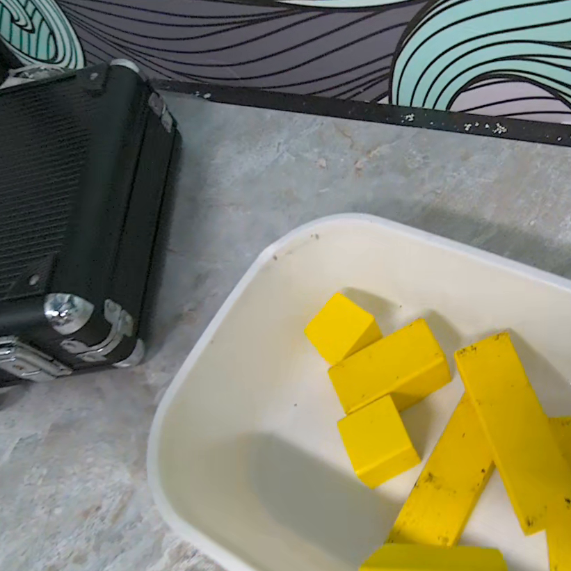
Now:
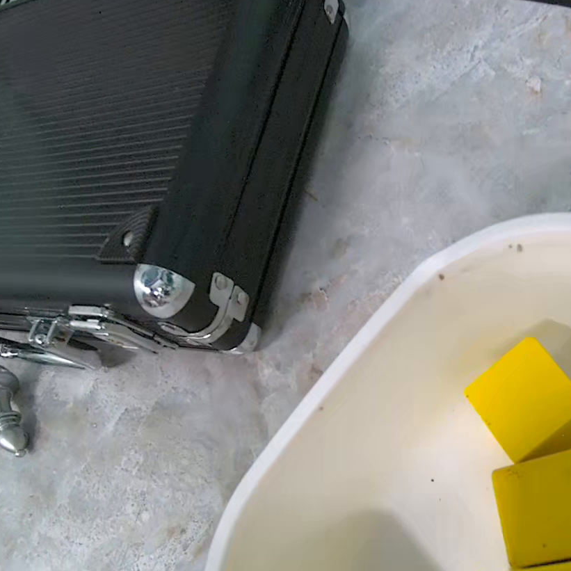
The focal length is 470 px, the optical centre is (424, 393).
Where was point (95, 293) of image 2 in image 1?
[2, 327]
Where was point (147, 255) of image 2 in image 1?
[53, 287]
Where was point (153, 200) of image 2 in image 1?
[50, 253]
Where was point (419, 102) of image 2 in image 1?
[244, 180]
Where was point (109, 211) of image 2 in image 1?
[5, 267]
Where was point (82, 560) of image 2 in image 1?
out of view
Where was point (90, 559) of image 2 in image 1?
[4, 564]
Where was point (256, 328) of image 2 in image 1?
[141, 343]
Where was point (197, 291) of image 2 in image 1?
[94, 312]
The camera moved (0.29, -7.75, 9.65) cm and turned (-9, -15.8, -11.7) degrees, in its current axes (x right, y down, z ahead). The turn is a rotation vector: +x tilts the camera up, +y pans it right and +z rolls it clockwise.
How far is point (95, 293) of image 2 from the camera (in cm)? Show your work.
Match in image 1: (2, 327)
Lens distortion: small, but non-square pixels can throw off triangulation
Estimated depth: about 19.8 cm
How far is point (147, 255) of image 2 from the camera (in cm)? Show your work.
Match in image 1: (53, 287)
Lens distortion: small, but non-square pixels can throw off triangulation
Estimated depth: about 18.6 cm
